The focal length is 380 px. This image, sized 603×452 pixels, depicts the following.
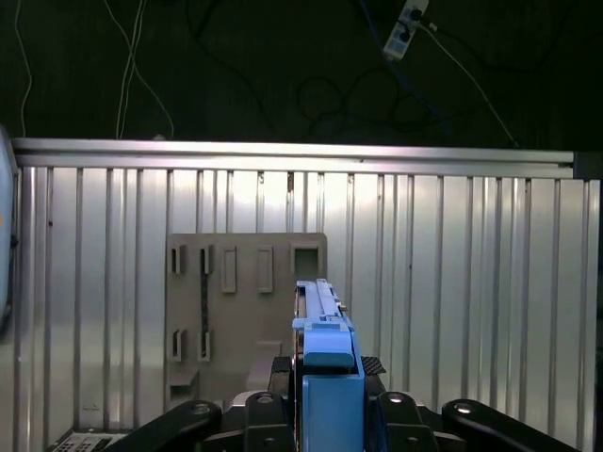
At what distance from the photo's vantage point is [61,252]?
0.49 m

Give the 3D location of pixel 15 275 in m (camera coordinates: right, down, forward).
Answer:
(-0.377, 0.060, 0.491)

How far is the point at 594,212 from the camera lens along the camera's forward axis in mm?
503

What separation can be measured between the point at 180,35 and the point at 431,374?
1.36 m

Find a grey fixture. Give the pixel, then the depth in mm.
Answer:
[236,302], 487 mm

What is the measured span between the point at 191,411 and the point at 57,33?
5.474ft

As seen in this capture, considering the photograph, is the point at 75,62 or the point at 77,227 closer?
the point at 77,227

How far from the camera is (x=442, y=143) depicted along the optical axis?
1.34 metres

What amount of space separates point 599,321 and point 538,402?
138mm

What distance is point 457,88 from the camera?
1.34 m

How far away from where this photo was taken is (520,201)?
502mm

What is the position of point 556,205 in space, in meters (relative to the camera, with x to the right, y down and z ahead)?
(0.349, -0.033, 0.503)

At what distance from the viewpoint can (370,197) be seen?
19.66 inches

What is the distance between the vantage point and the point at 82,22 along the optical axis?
1330 millimetres

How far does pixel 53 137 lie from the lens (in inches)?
52.62

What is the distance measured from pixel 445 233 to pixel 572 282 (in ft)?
0.62

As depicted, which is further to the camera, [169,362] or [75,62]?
[75,62]
